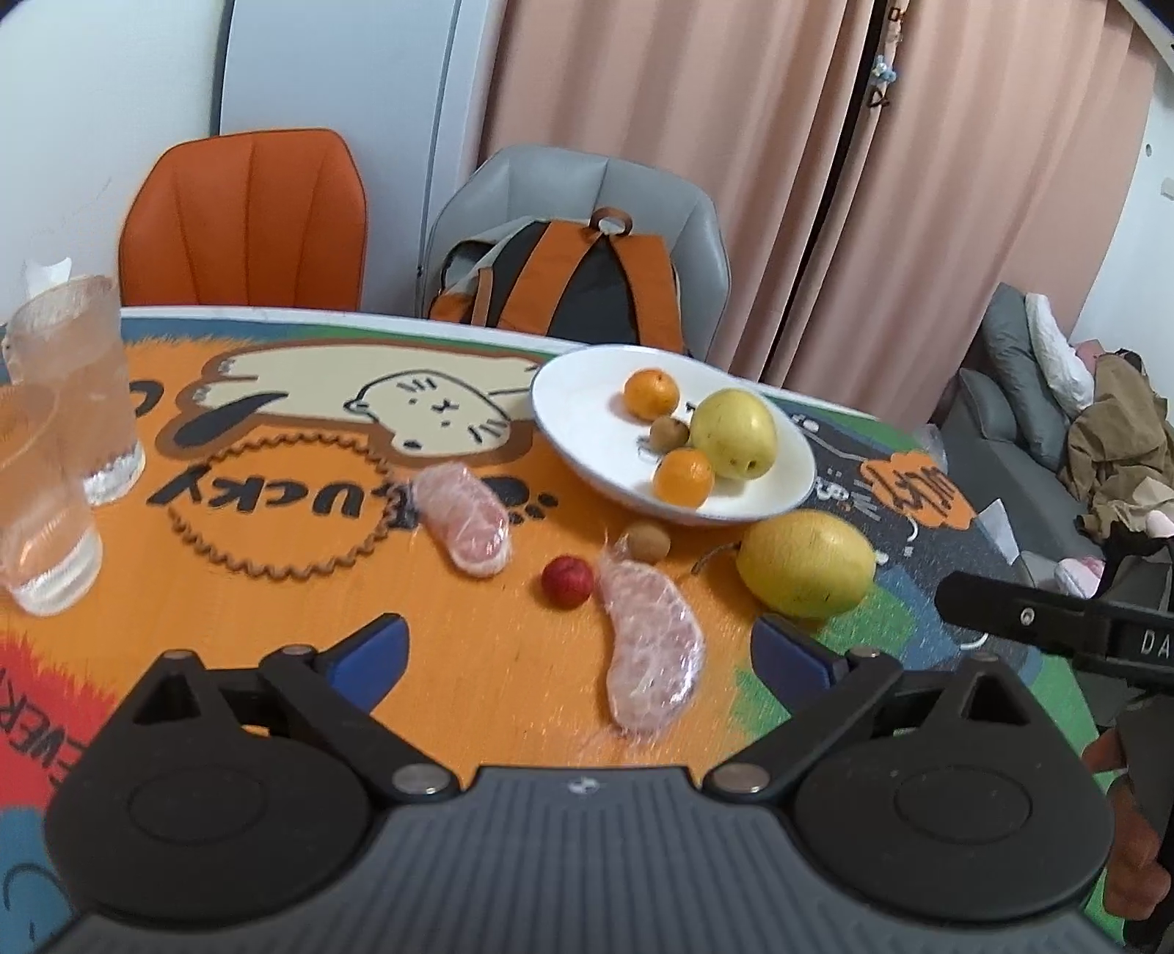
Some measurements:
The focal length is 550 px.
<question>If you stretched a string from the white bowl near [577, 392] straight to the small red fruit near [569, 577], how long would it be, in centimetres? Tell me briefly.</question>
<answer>Roughly 18.1 cm.</answer>
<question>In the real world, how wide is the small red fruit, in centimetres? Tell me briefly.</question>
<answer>Maybe 2.7 cm.</answer>
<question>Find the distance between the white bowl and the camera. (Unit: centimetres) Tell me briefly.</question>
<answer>Maybe 41.0 cm.</answer>
